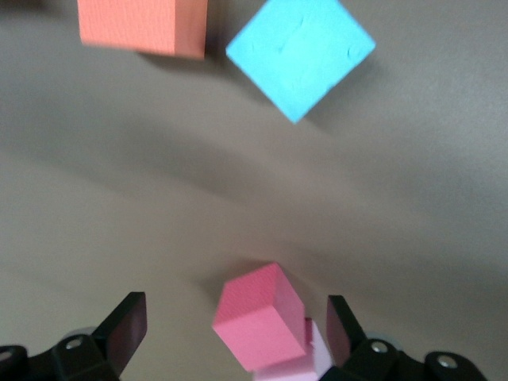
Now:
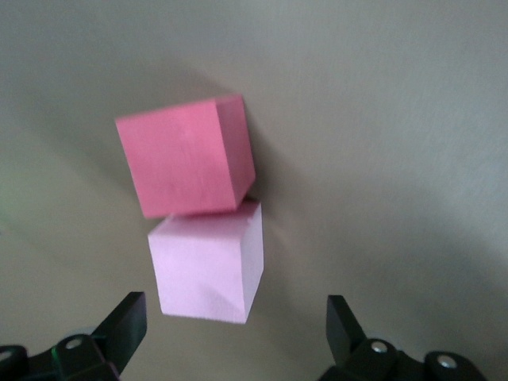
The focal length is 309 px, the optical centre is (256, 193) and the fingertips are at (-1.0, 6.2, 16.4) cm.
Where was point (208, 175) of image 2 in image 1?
[280, 339]
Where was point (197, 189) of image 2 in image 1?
[275, 349]
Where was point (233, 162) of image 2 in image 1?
[291, 321]
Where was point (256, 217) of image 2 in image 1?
[315, 333]
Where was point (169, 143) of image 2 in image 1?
[250, 330]
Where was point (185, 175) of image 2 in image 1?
[266, 344]
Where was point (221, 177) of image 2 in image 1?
[289, 339]
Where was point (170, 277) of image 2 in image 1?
out of view
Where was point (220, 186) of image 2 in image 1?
[289, 343]
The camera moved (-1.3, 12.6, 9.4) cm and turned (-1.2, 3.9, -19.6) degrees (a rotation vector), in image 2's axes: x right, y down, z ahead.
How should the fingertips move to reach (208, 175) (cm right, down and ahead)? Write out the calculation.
Match in image 1: (280, 339)
Lens distortion: small
With the camera's turn undone = (280, 339) rotated by (1.2, -3.9, 19.6) degrees = (210, 328)
Shift in y = 328 − 175 = 153 px
Pixels from centre = 328 − 193 = 135 px
Depth = (focal length × move down − pixels from centre × move ahead) / shift = (309 × 12.6 − 135 × 9.4) / 153 = (3893.4 − 1269) / 153 = 2624.4 / 153 = 17.2 cm
Right of the camera = (x − centre x) × depth / focal length = (208 − 256) × 17.2 / 309 = -2.7 cm
Down from the camera = (y − centre y) × depth / focal length = (175 − 193) × 17.2 / 309 = -1.0 cm
From the fingertips = (right, down, depth) − fingertips = (-2.7, -1.0, 17.2) − (-1.0, 6.2, 16.4) = (-1.7, -7.2, 0.8) cm
Between the fingers? no
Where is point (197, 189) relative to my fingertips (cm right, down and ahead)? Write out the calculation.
Match in image 1: (275, 349)
Lens distortion: small
With the camera's turn undone = (275, 349) rotated by (1.2, -3.9, 19.6) degrees = (202, 335)
Shift in y = 335 − 189 = 146 px
Pixels from centre = 335 − 193 = 142 px
Depth = (focal length × move down − pixels from centre × move ahead) / shift = (309 × 12.6 − 142 × 9.4) / 146 = (3893.4 − 1334.8) / 146 = 2558.6 / 146 = 17.5 cm
Right of the camera = (x − centre x) × depth / focal length = (197 − 256) × 17.5 / 309 = -3.3 cm
Down from the camera = (y − centre y) × depth / focal length = (189 − 193) × 17.5 / 309 = -0.2 cm
From the fingertips = (right, down, depth) − fingertips = (-3.3, -0.2, 17.5) − (-1.0, 6.2, 16.4) = (-2.3, -6.4, 1.1) cm
Between the fingers? no
